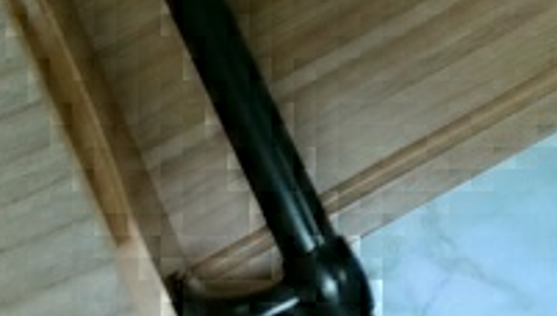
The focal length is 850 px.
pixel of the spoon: not in frame
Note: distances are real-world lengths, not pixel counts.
Euclidean distance point (70, 101) to point (26, 281): 11cm
estimated 3D distance, point (187, 139) to point (175, 6): 8cm
pixel of the dark bar handle: (231, 90)
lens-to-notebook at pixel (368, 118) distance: not visible
